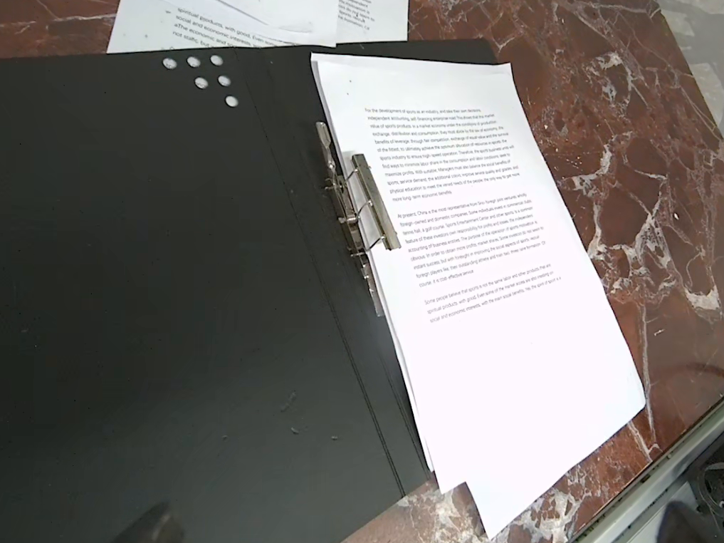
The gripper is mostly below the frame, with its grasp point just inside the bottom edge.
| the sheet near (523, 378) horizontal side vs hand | Right. |
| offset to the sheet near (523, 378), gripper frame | Right: 85 mm, then down: 160 mm, then forward: 233 mm. |
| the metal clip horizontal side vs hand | Left. |
